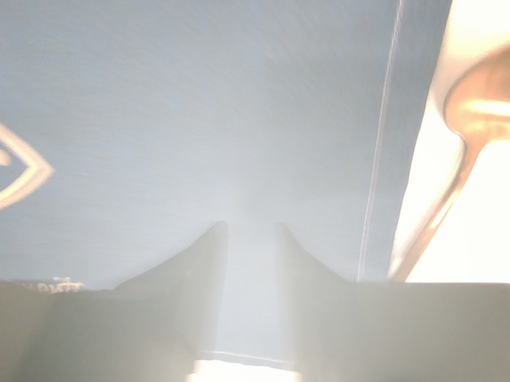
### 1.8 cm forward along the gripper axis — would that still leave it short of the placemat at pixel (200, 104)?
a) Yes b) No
a

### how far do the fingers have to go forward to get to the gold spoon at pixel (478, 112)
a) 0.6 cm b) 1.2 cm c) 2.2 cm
c

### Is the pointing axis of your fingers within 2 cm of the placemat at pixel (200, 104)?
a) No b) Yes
a

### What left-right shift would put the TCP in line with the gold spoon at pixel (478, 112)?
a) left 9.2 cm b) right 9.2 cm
b

